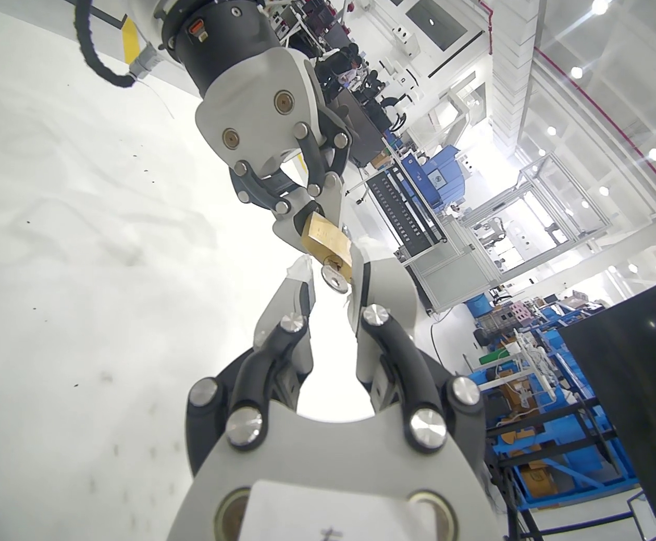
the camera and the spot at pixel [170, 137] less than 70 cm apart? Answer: Yes.
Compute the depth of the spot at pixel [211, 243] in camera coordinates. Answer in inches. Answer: I'd estimate 12.3 in.
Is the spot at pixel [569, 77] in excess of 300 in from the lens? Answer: No.
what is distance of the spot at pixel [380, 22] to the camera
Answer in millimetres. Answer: Roughly 5007 mm from the viewpoint.
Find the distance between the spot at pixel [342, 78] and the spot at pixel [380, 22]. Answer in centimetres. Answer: approx 263.9 cm
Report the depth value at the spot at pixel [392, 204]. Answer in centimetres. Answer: It's roughly 275.2 cm from the lens.
